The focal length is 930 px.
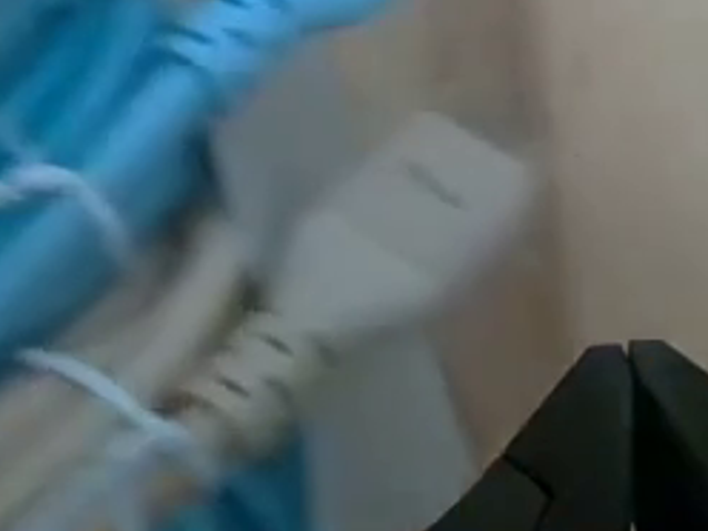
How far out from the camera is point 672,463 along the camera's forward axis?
78 millimetres

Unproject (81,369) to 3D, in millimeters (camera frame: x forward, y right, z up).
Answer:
(114, -30, -12)

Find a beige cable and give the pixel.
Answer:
[41,469]

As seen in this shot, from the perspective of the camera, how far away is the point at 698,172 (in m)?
0.137

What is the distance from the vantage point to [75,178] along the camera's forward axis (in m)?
0.113

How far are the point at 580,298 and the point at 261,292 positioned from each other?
0.053 meters

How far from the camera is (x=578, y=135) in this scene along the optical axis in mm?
146

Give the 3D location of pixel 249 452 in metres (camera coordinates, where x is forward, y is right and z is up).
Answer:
(0.115, -0.012, -0.022)

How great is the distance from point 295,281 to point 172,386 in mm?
19

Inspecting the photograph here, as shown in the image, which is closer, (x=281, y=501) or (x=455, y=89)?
(x=281, y=501)

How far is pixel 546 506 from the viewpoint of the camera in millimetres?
65

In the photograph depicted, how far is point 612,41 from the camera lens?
0.143 meters

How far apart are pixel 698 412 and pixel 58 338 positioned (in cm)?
7.5

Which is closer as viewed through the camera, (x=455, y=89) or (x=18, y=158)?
(x=18, y=158)

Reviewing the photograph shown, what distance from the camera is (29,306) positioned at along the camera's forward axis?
0.376 feet

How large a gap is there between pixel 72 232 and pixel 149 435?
0.081ft

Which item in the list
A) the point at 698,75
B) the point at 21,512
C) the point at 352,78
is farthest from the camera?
the point at 352,78

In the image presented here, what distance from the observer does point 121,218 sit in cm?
11.6
